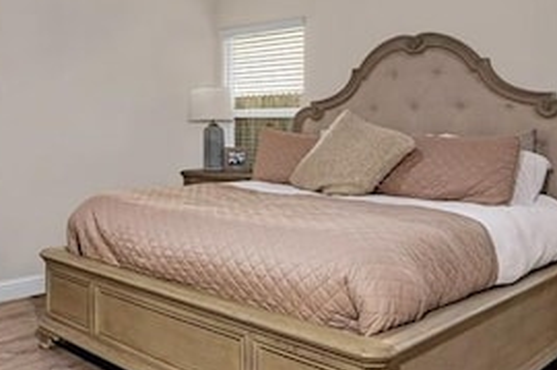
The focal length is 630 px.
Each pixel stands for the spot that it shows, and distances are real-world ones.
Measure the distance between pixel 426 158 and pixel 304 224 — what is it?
1.44 metres

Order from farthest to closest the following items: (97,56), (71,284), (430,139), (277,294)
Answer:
(97,56)
(430,139)
(71,284)
(277,294)

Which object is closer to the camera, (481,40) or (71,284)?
(71,284)

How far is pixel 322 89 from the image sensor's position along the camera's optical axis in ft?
16.5

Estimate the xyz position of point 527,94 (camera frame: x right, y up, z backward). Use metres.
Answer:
(1.47, 0.57, -4.14)

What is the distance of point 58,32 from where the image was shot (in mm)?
4373

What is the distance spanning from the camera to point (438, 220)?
2854mm

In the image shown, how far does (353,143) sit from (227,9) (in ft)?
7.56

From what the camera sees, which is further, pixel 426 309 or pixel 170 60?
pixel 170 60

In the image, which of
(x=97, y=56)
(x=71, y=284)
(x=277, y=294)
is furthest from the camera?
(x=97, y=56)

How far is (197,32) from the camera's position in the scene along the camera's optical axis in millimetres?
5521

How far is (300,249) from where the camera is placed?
2.38 meters

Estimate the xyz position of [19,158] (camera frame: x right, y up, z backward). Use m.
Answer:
(-1.82, 0.18, -4.20)

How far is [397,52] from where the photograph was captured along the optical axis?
458 centimetres

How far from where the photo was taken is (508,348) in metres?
2.95

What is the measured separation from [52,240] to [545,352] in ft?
10.2

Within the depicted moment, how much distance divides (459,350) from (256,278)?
2.57 feet

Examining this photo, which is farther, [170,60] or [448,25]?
[170,60]

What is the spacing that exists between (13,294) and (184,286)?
6.91 feet

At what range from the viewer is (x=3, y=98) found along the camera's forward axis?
4049 mm

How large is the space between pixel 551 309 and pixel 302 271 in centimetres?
162

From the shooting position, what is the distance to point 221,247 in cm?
258

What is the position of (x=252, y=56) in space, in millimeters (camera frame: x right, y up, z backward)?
(-245, 1141, -5547)
